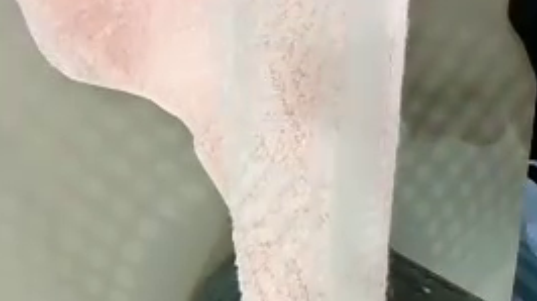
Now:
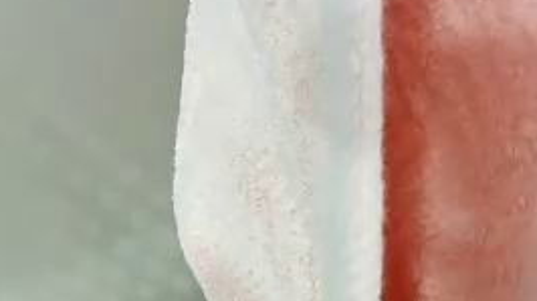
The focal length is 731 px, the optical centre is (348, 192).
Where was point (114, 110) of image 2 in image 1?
[77, 79]
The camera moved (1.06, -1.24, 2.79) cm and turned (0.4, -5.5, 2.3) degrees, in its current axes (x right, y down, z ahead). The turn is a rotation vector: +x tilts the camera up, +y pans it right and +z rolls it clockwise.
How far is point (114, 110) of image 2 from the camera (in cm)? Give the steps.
Match in image 1: (77, 79)
Lens distortion: too large to triangulate
Estimated depth: about 44.0 cm
